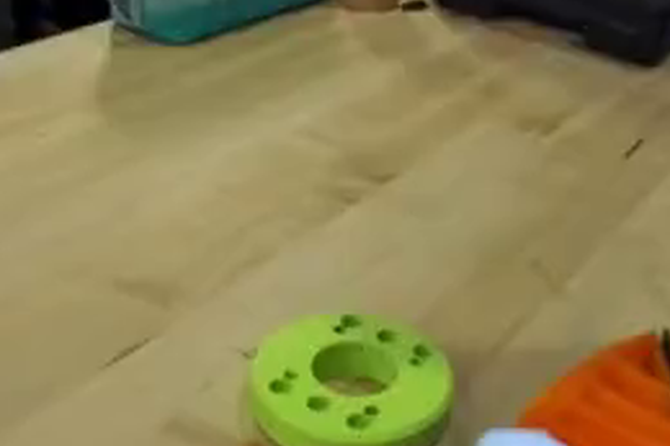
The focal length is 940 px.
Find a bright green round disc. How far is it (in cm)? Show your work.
Position in the image: (349, 372)
Opposite edges: (251, 391), (452, 391)
Size in pixels = 452 - 251 = 201 px
Physical size ~ 8.5 cm
Distance from the camera = focal length * physical size / size in pixels = 940 * 8.5 / 201 = 39.8 cm
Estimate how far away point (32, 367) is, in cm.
41.2
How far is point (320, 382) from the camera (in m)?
0.42
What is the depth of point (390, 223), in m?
0.55
